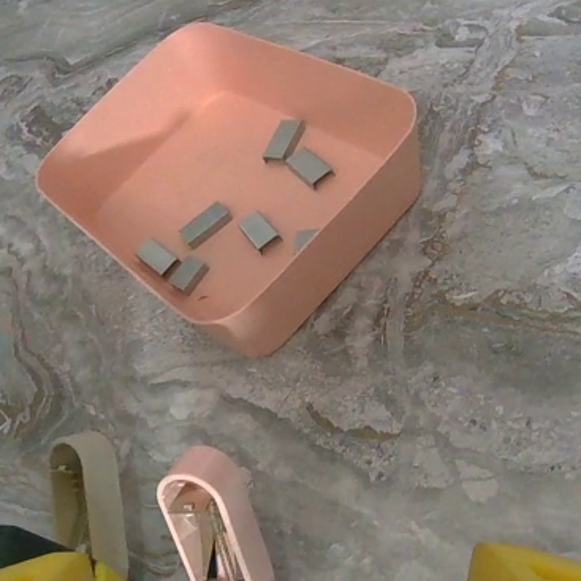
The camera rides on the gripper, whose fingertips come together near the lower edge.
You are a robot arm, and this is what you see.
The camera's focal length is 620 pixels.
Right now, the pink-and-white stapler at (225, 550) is 109 millimetres from the gripper tips.
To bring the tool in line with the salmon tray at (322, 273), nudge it right.
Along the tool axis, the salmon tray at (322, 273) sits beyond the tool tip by 173 millimetres.
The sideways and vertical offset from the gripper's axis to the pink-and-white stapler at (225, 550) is 16 millimetres left and 72 millimetres down.
